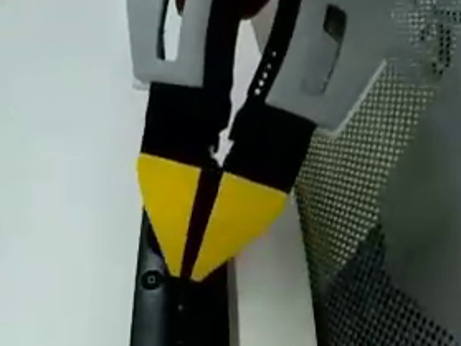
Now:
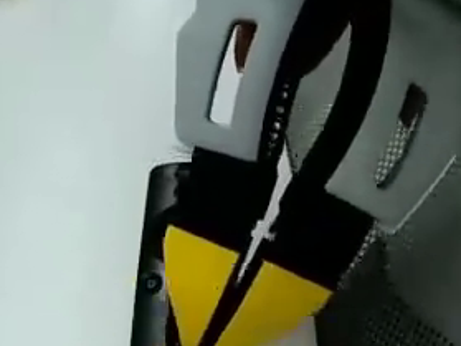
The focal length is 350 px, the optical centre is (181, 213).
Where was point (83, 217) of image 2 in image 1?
[80, 215]
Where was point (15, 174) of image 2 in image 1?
[11, 172]
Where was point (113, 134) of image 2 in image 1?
[109, 130]
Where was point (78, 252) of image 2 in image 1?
[76, 251]
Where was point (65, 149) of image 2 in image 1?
[60, 146]
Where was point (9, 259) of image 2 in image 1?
[6, 259]
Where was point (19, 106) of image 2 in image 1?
[13, 103]
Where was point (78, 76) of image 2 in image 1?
[73, 71]
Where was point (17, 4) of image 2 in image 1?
out of view
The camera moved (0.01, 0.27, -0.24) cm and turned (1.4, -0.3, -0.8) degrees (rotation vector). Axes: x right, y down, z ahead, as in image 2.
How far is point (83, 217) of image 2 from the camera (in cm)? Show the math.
Same point in image 1: (80, 215)
Lens distortion: small
With the camera's turn undone = (80, 215) rotated by (-1.4, 0.3, 0.8) degrees = (82, 222)
Shift in y = 222 − 217 = 5 px, too small to triangulate
Depth ≈ 18.3 cm
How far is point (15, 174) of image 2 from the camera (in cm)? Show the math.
Same point in image 1: (11, 172)
Lens distortion: too large to triangulate
Depth ≈ 20.2 cm
